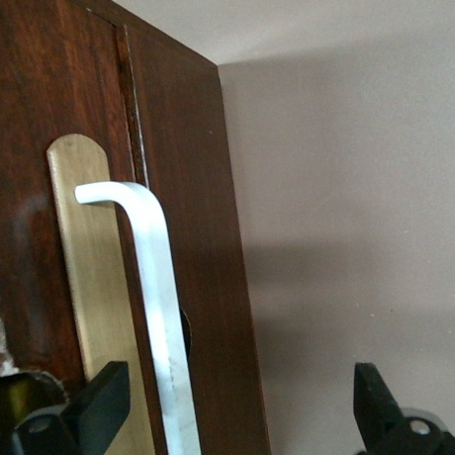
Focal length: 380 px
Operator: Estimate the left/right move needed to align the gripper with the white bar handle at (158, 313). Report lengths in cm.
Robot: 3.0 cm to the left.
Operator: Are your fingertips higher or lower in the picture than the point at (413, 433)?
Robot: Higher.
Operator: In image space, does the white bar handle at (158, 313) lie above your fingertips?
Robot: Yes.
